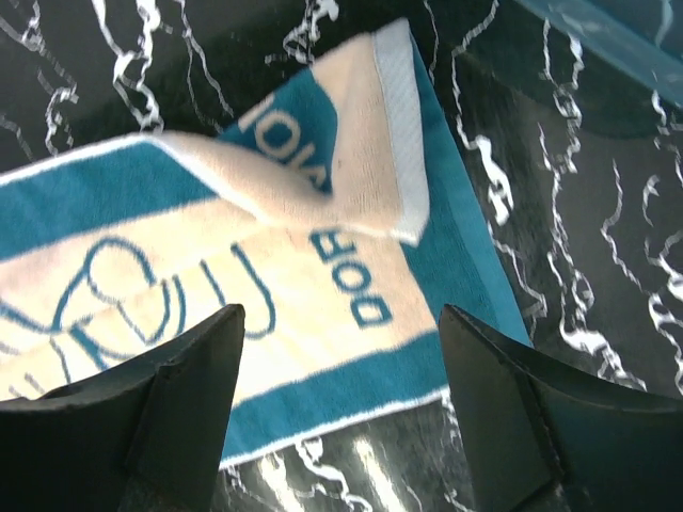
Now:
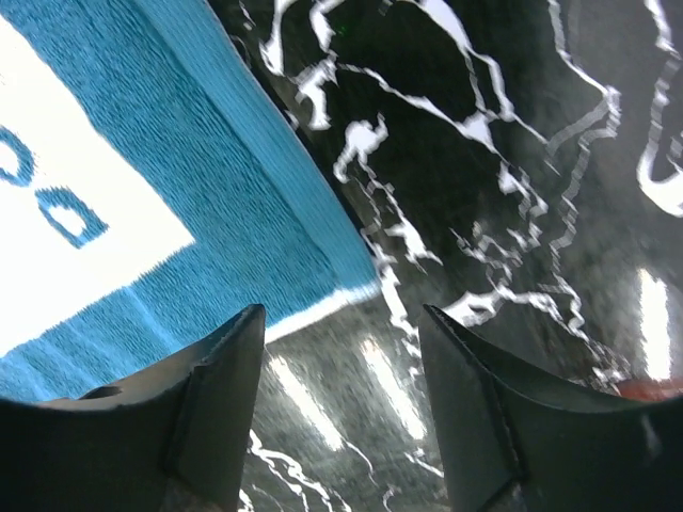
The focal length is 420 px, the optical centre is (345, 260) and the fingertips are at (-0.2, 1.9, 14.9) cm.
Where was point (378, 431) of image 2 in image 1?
[428, 477]
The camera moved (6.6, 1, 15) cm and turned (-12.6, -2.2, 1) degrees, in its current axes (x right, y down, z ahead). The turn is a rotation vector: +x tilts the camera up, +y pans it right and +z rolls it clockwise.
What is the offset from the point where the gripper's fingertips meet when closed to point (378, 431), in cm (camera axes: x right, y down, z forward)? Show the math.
In image 1: (428, 477)
Lens distortion: small
Without the rotation = (428, 477) rotated by (12.6, 2.2, -1) degrees = (440, 370)
Disparity in x = 440 - 378 = 62 px
Pixels from centre = 440 - 345 = 95 px
Depth = (focal length * move right - pixels from centre * move ahead) / disparity = (420 * 6.6 - 95 * 15) / 62 = (2772 - 1425) / 62 = 1347 / 62 = 21.7 cm
Right of the camera = (x - centre x) * depth / focal length = (378 - 345) * 21.7 / 420 = 1.7 cm
Down from the camera = (y - centre y) * depth / focal length = (431 - 260) * 21.7 / 420 = 8.8 cm
From the fingertips = (right, down, depth) - fingertips = (1.7, 8.8, 21.7) - (-0.2, 1.9, 14.9) = (1.9, 6.9, 6.8) cm
Would the fingertips close on that exact spot? no
